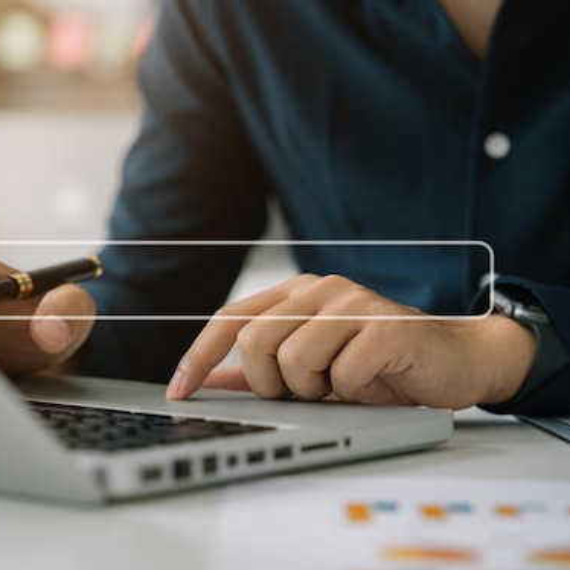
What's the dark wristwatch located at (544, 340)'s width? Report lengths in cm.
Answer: 4.0 centimetres
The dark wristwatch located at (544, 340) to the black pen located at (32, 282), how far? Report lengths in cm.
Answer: 25.4 centimetres
